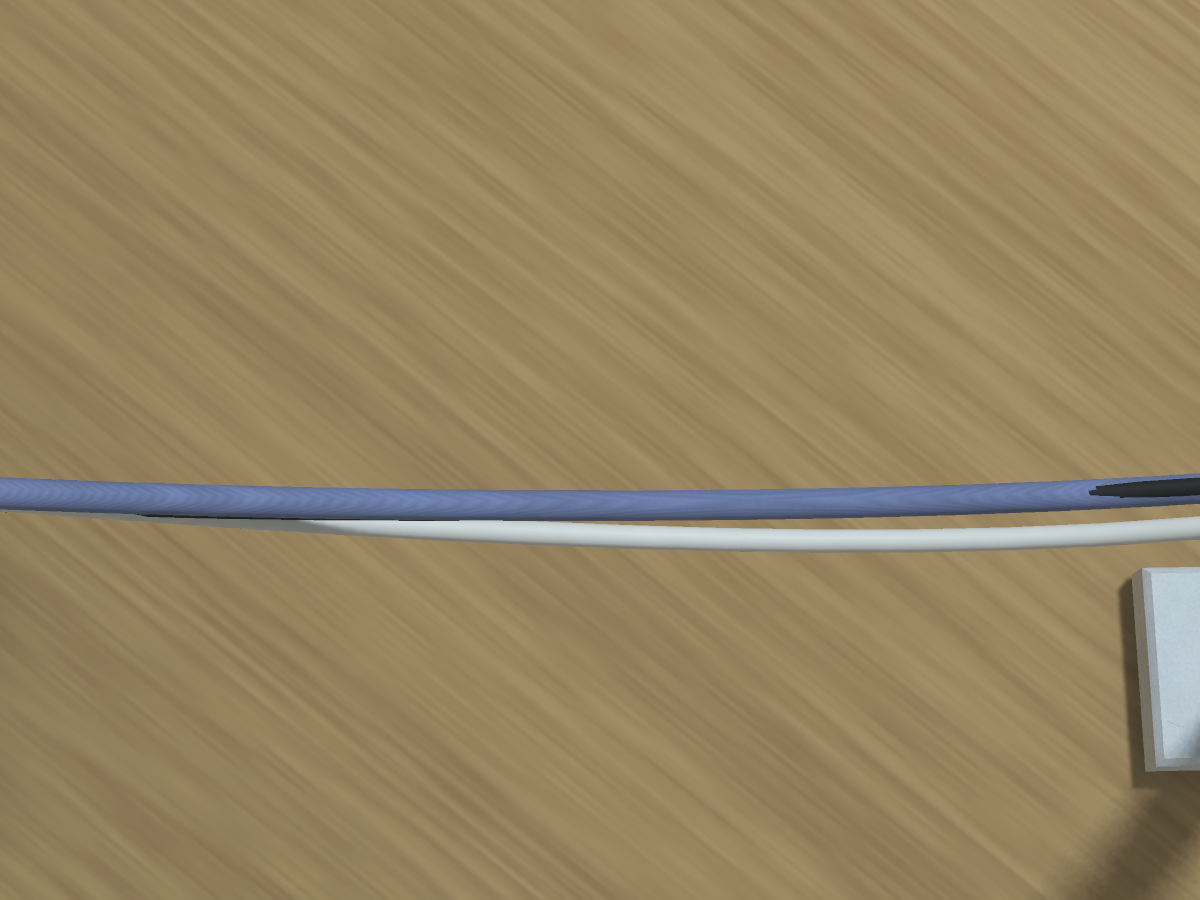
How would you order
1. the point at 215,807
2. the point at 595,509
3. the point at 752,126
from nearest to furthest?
the point at 595,509, the point at 215,807, the point at 752,126

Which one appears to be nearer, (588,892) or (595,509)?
(595,509)

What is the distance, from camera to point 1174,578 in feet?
2.857

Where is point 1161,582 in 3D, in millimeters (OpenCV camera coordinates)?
(156, 37, 870)

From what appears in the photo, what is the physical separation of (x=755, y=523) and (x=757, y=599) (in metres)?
0.022

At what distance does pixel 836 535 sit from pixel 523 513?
8.2cm

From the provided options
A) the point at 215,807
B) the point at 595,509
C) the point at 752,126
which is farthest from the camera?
the point at 752,126

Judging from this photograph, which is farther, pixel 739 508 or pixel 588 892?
pixel 588 892

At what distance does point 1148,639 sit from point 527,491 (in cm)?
30.4

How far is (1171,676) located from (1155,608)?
1.9cm

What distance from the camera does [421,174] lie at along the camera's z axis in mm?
891

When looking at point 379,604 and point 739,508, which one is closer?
point 739,508

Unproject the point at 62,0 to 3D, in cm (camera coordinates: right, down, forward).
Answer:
(-15.3, -12.8, 89.2)

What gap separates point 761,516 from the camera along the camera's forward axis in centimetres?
62.3

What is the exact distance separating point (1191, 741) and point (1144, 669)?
0.080ft

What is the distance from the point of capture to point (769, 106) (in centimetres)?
90.5

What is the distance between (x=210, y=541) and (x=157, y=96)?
5.09 inches

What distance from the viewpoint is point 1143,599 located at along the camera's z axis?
0.871 meters

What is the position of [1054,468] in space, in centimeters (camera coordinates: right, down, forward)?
(12.9, 0.5, 89.0)

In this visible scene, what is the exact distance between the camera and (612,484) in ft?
2.876

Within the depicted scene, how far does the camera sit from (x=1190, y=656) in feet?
2.842

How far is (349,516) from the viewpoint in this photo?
0.609 meters

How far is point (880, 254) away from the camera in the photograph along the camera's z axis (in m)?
0.899
